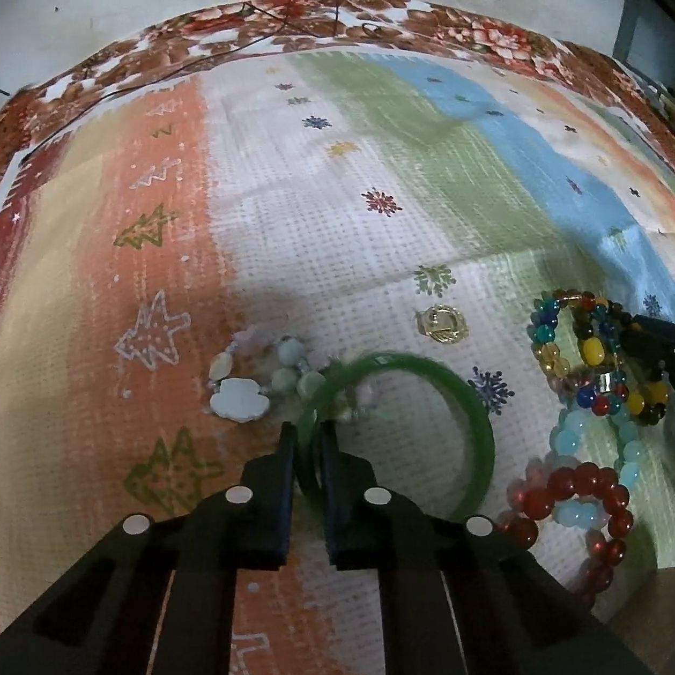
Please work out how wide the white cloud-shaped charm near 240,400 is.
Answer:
0.9 inches
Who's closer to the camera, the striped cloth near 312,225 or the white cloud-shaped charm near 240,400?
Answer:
the white cloud-shaped charm
